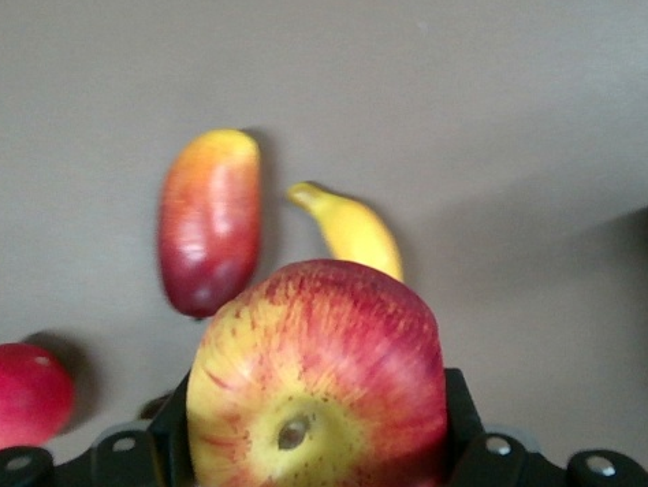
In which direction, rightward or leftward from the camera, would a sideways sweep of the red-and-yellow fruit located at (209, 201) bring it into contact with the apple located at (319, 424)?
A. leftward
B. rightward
B. rightward
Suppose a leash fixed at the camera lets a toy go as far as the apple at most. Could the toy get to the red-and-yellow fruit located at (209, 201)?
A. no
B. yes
A. no
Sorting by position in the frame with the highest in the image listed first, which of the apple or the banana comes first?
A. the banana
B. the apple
A. the banana
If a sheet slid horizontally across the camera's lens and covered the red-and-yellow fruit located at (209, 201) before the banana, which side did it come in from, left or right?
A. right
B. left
B. left
